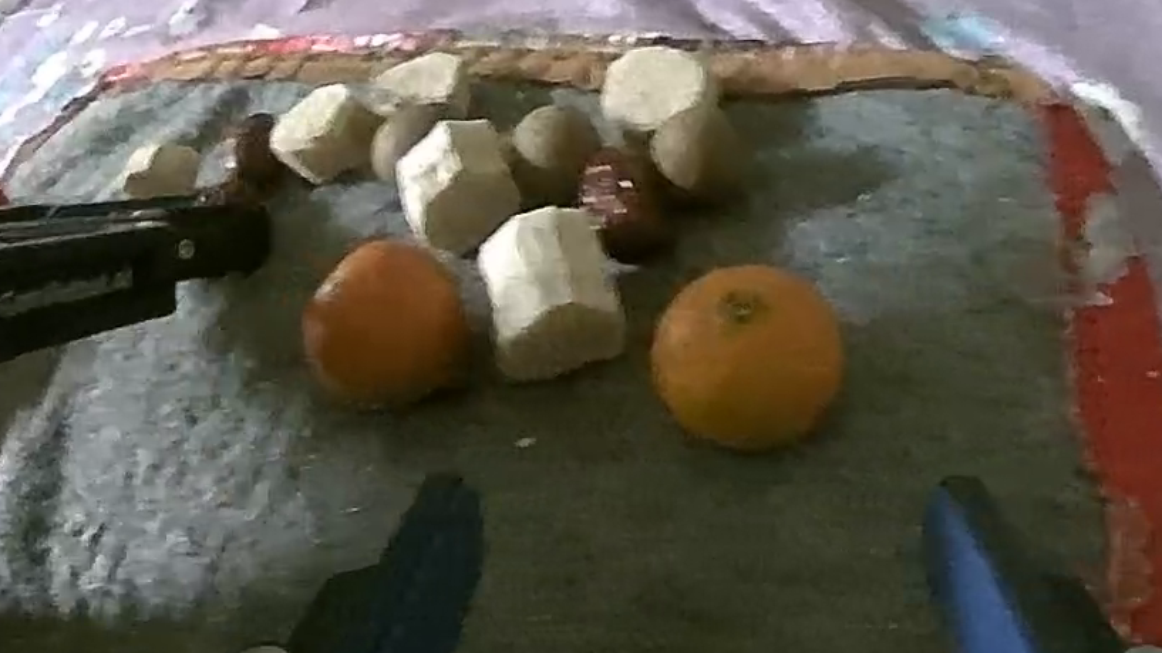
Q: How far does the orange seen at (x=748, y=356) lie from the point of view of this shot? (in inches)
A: 5.7 in or so.
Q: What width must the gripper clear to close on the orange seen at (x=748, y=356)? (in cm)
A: I'd estimate 3.4 cm.
